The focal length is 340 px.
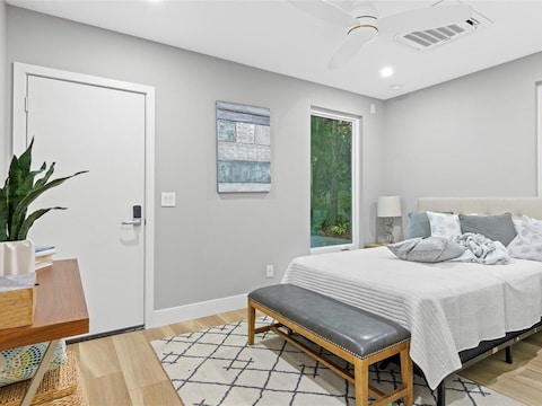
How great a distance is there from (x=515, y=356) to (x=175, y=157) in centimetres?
320

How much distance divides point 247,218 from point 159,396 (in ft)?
6.30

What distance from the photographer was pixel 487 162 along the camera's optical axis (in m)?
3.61

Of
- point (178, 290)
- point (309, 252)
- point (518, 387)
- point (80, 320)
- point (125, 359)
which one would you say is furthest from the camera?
point (309, 252)

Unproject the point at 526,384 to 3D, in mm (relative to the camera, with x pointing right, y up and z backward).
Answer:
(1594, -1128, -2056)

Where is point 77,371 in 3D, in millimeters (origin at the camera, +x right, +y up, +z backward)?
(-694, -608, -1272)

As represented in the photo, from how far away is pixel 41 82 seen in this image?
270cm

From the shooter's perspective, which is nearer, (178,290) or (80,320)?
(80,320)

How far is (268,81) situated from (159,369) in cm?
294

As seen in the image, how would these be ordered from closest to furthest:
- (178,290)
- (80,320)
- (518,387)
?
(80,320) < (518,387) < (178,290)

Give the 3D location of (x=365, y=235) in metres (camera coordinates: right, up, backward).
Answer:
(1.29, -0.44, -4.62)

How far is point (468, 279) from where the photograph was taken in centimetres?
212

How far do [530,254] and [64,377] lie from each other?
10.7 ft

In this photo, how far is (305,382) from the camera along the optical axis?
2.12 metres

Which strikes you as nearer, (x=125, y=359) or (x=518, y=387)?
(x=518, y=387)

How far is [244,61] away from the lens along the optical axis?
139 inches

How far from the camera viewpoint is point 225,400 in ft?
6.43

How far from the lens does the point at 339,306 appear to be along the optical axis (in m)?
2.12

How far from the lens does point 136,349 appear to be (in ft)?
8.82

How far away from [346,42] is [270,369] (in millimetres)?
2279

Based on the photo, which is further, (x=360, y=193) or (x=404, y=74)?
(x=360, y=193)

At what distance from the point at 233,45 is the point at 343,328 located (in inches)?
103

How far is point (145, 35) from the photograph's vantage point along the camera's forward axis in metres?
3.02
